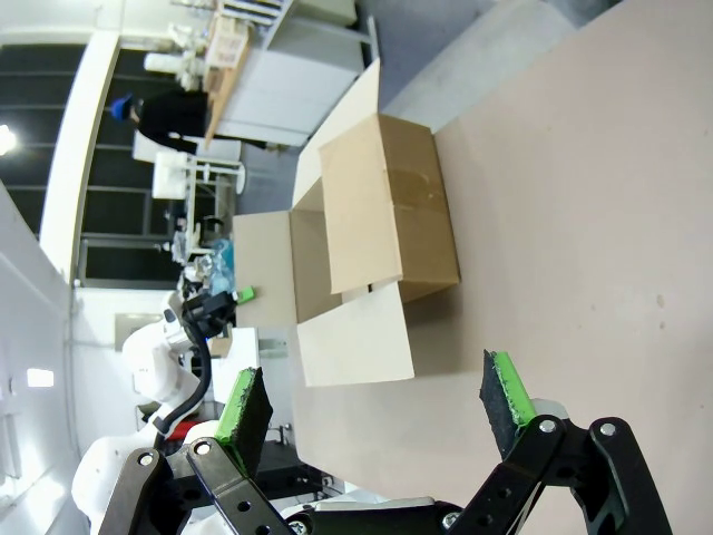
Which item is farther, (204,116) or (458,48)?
(204,116)

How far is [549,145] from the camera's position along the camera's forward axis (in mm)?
412

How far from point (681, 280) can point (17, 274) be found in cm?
381.3

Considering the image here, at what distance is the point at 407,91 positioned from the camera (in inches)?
81.77

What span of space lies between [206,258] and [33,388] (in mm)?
2380

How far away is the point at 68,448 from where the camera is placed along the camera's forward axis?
11.160ft

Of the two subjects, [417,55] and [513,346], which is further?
[417,55]

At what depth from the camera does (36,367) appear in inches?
111.71

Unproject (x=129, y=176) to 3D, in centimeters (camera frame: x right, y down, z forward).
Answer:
(-328.7, -143.8, 512.0)

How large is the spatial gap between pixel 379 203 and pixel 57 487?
415.3 cm

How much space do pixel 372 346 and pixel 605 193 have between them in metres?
0.345

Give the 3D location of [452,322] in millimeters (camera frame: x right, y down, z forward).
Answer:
(133, 65, 552)

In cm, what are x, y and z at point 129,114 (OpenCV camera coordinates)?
(-179.2, -127.6, 267.5)

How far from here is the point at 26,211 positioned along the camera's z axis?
12.982 ft

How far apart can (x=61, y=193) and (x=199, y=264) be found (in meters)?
2.309

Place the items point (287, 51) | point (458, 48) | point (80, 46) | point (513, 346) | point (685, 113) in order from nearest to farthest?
point (685, 113) < point (513, 346) < point (458, 48) < point (287, 51) < point (80, 46)

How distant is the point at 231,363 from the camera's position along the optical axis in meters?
1.869

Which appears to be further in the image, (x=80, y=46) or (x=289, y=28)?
(x=80, y=46)

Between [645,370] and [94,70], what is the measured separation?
22.003ft

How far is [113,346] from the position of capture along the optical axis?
14.927 feet

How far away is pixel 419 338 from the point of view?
2.016 feet

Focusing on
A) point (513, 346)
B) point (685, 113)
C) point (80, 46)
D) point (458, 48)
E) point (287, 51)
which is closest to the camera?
point (685, 113)

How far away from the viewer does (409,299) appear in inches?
23.32
